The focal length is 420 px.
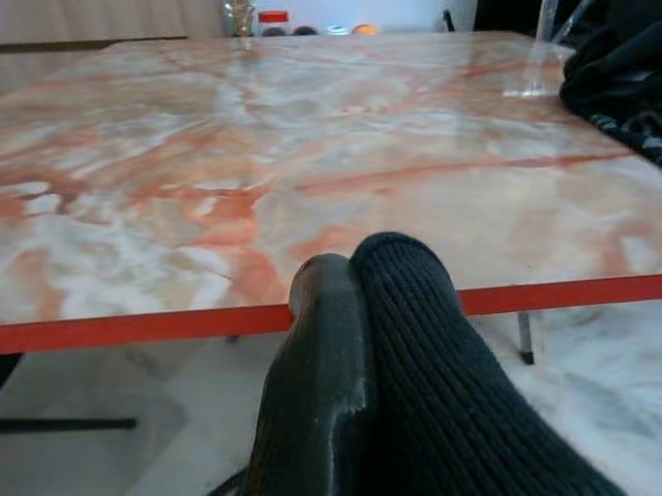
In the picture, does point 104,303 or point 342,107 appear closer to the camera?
point 104,303

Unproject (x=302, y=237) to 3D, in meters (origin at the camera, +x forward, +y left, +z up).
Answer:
(0.258, 0.020, 0.007)

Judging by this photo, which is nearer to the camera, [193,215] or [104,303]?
[104,303]

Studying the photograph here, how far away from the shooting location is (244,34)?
1.36 metres

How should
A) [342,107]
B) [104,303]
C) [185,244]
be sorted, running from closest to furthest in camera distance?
[104,303]
[185,244]
[342,107]

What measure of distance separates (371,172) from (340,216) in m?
0.07

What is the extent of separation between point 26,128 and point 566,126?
1.781 feet

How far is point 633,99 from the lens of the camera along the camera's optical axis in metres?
0.35

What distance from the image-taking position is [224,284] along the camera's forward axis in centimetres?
22.4

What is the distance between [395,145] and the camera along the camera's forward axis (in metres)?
0.37

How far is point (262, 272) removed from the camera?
0.760 ft

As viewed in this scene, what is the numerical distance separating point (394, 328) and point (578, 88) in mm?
411

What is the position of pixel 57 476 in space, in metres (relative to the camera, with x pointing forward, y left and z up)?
(0.859, 0.567, -0.466)

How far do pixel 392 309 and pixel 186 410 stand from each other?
1034mm

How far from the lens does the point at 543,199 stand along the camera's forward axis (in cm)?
28.5

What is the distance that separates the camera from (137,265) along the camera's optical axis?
0.24 m

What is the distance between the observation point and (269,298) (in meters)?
0.21

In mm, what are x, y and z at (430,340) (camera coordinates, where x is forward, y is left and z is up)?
(66, -15, -14)

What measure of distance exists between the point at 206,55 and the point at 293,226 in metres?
0.67

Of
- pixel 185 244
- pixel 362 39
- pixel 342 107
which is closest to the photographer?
pixel 185 244

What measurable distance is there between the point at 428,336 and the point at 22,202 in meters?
0.34

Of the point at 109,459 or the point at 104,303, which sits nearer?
the point at 104,303

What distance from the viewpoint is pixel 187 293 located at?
0.22 meters
